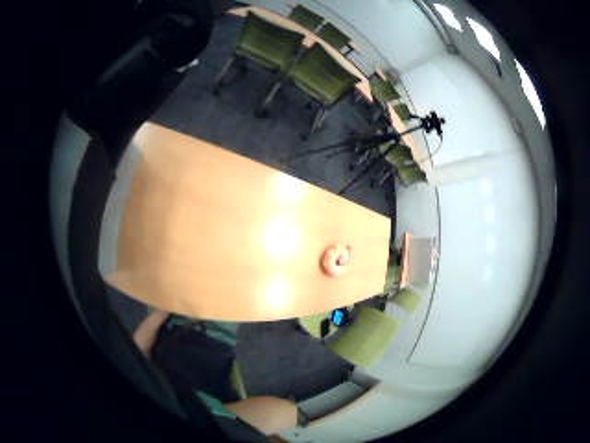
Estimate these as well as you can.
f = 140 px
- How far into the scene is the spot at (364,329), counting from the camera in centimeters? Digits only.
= 80.7
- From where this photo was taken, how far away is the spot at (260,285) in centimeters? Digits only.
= 36.0
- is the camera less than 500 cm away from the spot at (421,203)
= Yes.
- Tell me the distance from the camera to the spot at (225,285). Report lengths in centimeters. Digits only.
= 30.9
